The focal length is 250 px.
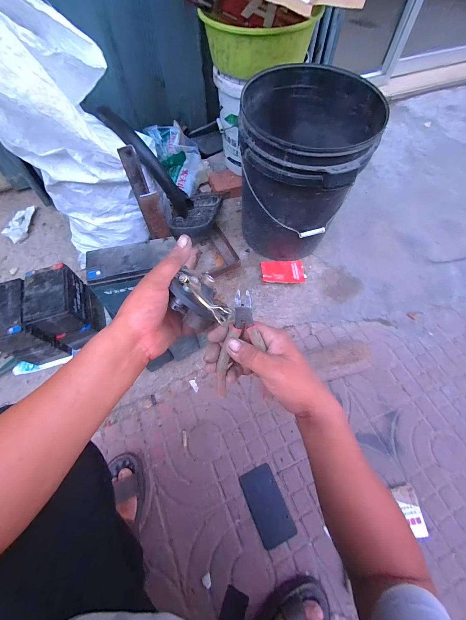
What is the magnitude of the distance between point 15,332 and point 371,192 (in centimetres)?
138.9

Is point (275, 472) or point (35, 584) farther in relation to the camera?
point (275, 472)

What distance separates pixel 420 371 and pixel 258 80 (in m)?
0.955

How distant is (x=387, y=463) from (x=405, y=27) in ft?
6.428

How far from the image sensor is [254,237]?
885mm

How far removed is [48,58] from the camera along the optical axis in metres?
0.453

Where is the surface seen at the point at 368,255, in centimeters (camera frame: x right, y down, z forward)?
(50.6, -20.2, 94.6)

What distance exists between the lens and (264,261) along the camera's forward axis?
0.885 metres

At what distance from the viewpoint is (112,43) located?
740 millimetres

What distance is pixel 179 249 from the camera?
0.300 metres

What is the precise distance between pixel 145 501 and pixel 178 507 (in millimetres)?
84

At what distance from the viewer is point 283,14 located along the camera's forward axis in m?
0.621

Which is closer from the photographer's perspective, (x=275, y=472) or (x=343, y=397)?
(x=275, y=472)

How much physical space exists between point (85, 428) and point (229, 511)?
0.556 meters

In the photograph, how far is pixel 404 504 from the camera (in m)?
0.637

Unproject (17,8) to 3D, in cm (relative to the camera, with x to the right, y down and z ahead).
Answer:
(-40.4, -56.6, 47.6)

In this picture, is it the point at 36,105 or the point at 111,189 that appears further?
the point at 111,189

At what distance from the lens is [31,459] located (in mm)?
231

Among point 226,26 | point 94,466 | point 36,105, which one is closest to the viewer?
point 94,466

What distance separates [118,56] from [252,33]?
1.417ft

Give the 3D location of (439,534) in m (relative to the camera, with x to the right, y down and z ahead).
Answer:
(0.503, 0.547, 0.617)

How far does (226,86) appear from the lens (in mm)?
776

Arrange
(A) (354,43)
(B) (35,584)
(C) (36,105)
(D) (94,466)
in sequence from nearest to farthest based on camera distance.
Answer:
(B) (35,584)
(D) (94,466)
(C) (36,105)
(A) (354,43)
